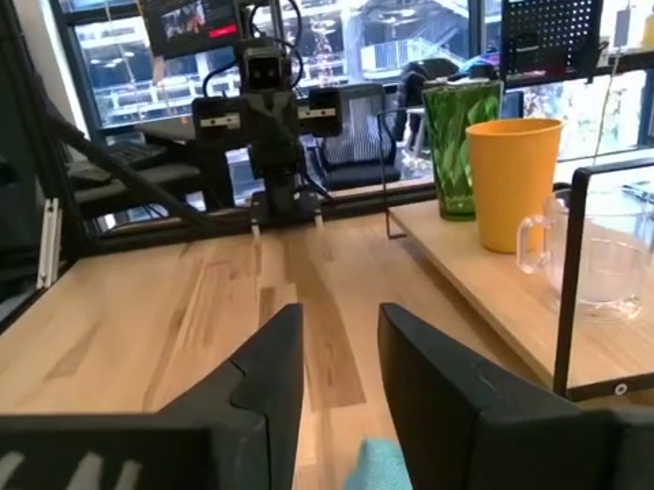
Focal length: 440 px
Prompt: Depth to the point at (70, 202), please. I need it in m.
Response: 0.708 metres

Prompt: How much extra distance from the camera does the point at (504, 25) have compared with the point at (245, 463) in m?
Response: 2.156 metres

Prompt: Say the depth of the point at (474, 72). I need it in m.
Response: 2.503 metres

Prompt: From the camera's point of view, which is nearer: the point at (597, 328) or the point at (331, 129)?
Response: The point at (597, 328)

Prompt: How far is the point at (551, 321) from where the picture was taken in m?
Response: 0.345 metres

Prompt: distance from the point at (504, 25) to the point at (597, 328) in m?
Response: 2.289 metres

